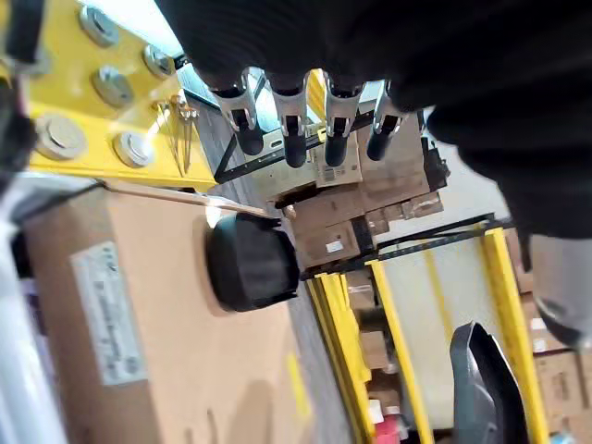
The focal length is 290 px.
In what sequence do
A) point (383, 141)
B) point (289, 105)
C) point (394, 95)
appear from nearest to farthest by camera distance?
point (394, 95) < point (289, 105) < point (383, 141)

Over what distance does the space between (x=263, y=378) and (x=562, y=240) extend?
0.338 metres

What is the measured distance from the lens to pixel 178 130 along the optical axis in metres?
0.830

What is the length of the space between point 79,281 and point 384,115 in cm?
27.0

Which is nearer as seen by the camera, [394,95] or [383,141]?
[394,95]

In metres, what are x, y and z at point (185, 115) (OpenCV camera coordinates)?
(-0.348, -0.371, 0.863)

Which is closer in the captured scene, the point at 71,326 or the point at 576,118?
the point at 576,118

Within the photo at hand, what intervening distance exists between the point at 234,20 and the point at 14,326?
263 millimetres

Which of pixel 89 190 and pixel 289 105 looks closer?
pixel 289 105

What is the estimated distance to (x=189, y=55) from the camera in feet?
0.260

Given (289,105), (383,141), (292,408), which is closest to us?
(289,105)

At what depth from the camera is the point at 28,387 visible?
20.1 cm

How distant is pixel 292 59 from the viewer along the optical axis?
78 millimetres

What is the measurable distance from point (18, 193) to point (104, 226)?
2.61 inches

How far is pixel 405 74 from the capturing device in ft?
0.260

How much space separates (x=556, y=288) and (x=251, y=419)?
0.311 m

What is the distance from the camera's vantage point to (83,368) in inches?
9.55

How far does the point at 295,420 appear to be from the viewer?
40.2 centimetres

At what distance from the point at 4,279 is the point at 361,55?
11.17 inches

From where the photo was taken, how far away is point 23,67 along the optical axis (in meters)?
0.188

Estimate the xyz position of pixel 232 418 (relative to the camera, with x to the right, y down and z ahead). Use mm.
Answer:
(-71, 184, 297)

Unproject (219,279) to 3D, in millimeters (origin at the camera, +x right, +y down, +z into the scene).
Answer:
(-99, 49, 345)

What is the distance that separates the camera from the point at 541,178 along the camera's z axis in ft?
0.331
